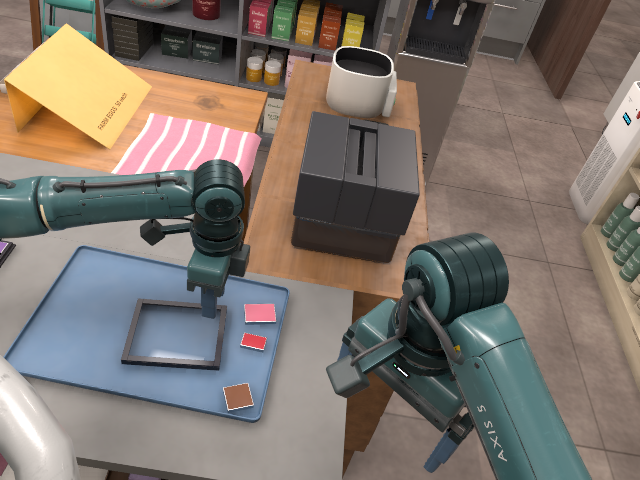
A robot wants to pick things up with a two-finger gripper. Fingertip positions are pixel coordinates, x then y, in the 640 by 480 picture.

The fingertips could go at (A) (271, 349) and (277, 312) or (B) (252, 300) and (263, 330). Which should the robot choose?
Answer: B

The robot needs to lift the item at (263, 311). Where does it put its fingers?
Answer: [[259, 302], [261, 329]]

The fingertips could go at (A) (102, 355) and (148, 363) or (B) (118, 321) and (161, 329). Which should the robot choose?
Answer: B

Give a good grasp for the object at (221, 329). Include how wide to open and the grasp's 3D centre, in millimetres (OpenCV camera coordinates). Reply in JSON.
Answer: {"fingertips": [[123, 330], [152, 332]], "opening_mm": 45, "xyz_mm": [-285, 144, 859]}

